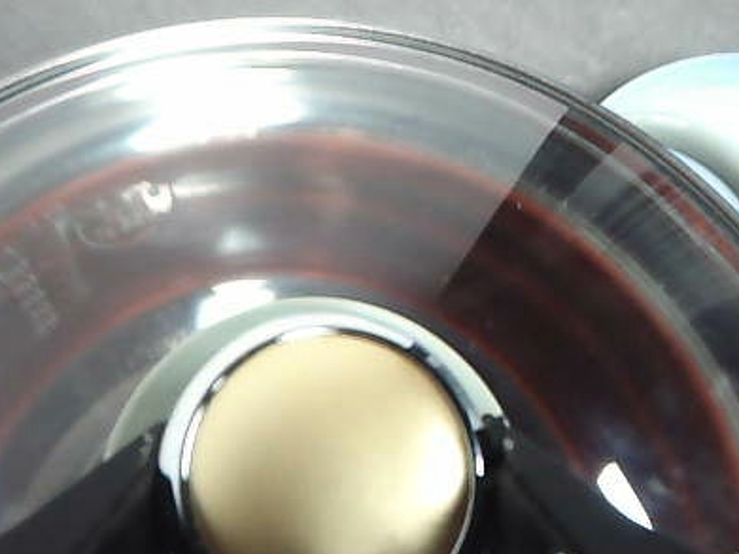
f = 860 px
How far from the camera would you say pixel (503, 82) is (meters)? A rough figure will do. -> 0.21 meters
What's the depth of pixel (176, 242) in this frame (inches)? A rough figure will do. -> 8 inches
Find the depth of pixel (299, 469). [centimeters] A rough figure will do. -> 11 centimeters
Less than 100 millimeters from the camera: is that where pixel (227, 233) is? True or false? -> false
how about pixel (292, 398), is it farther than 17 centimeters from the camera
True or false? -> false
